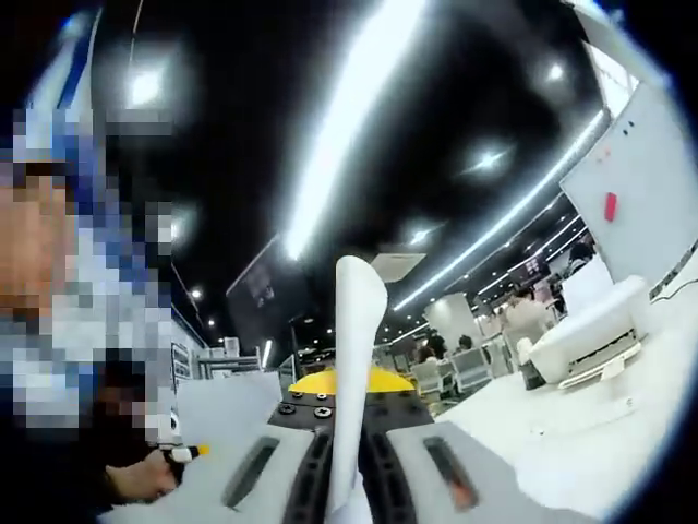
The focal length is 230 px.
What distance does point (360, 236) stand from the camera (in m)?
3.27

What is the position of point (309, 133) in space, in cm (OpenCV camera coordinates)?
(-37.1, -120.0, 182.6)

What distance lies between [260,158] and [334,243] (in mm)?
1659

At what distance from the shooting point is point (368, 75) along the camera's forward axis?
1051 mm

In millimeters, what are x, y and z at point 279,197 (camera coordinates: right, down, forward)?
(-770, -751, 2365)

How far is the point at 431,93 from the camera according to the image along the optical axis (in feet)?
5.33

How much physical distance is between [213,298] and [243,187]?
251.1 cm

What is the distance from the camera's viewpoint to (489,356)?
7.912ft

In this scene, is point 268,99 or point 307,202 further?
point 307,202

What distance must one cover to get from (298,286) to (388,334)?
4.83 m

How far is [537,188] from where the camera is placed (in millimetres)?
2732

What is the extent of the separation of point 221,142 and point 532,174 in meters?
4.36

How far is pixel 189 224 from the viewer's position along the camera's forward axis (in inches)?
88.35

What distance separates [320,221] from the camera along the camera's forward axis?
9.206 feet

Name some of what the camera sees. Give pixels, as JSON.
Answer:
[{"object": "table", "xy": [578, 459]}, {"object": "white printer", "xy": [578, 338]}, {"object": "whiteboard", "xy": [644, 192]}]

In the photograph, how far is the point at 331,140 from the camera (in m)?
1.54

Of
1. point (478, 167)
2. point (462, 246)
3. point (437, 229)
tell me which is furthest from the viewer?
point (462, 246)

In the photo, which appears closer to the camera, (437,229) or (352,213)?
(352,213)
